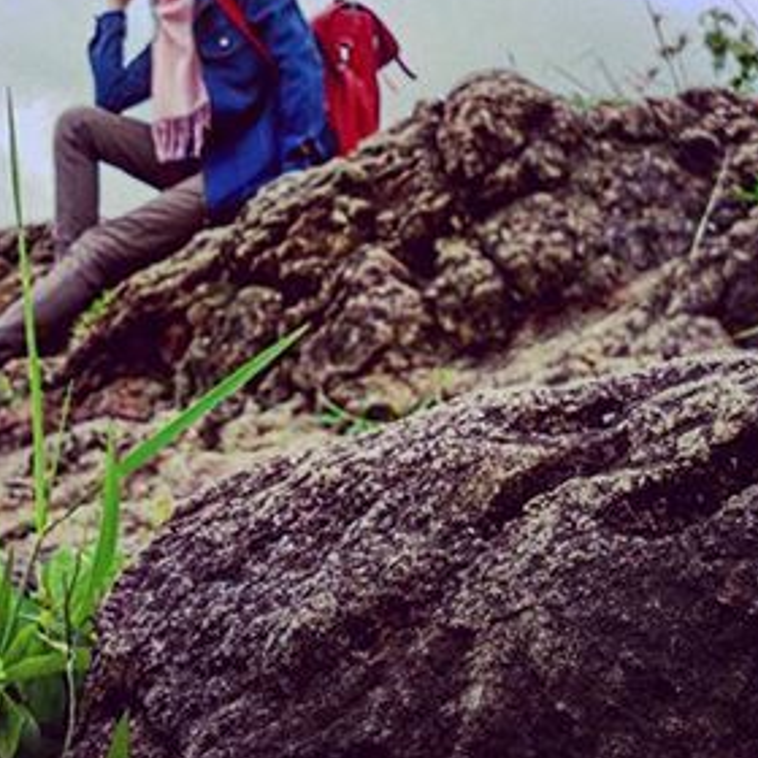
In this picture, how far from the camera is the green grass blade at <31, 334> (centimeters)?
Maybe 91 centimeters.
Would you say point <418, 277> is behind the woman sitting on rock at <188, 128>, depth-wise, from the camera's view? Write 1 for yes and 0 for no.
0
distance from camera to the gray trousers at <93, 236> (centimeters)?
It's about 256 centimeters away.
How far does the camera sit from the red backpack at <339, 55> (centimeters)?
Looks like 286 centimeters.
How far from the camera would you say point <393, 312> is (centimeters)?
That's 189 centimeters.
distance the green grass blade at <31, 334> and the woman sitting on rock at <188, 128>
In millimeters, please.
1781 millimeters or so.
